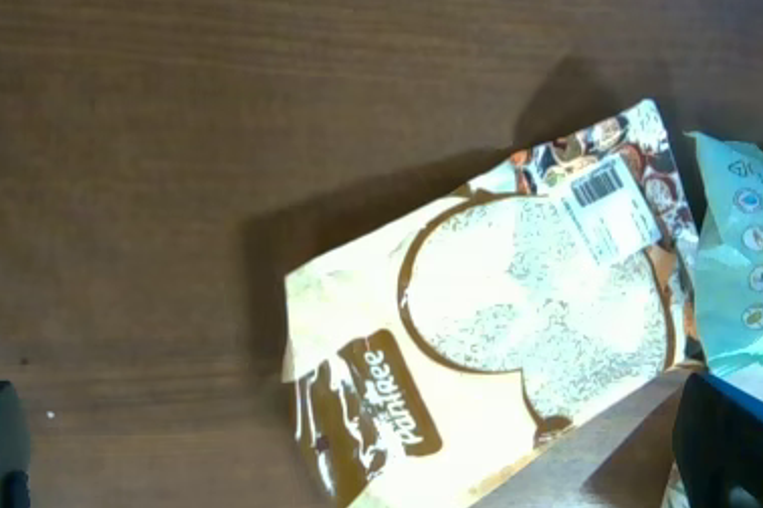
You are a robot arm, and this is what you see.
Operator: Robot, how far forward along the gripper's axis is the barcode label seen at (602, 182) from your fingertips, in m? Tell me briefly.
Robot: About 0.228 meters, forward only.
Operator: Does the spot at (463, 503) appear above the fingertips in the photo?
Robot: No.
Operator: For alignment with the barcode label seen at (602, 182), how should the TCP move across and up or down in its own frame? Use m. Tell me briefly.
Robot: It's 0.125 meters to the right and 0.074 meters down.
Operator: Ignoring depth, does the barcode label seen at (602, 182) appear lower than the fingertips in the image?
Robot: No.
